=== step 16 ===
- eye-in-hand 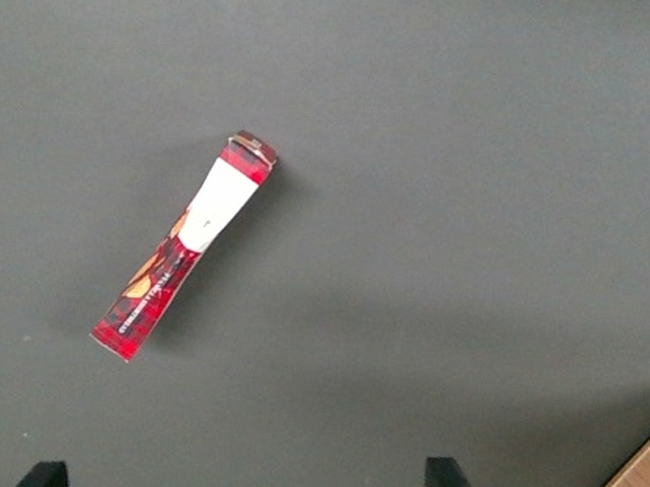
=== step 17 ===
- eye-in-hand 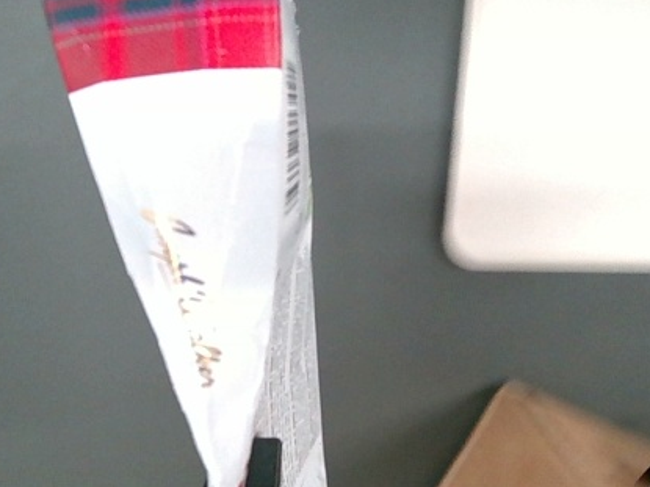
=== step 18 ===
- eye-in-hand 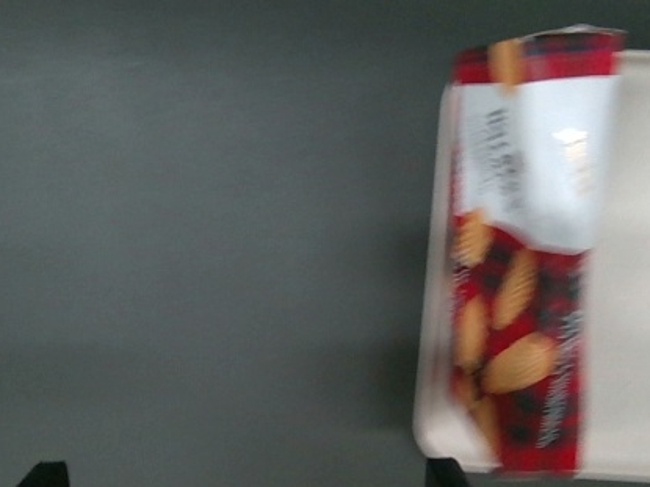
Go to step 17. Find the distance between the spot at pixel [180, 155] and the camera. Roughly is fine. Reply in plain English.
Maybe 113mm.

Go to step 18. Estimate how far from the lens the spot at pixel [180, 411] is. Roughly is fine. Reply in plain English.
Maybe 402mm.

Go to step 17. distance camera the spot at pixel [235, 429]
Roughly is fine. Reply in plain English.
Its depth is about 121mm.

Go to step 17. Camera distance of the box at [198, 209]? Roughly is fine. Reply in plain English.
115mm.

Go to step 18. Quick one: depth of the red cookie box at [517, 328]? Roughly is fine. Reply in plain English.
It's about 275mm away.

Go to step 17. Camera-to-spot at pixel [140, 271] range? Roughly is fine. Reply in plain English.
Roughly 115mm.

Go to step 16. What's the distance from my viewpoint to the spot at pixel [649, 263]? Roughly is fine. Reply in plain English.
Around 606mm.

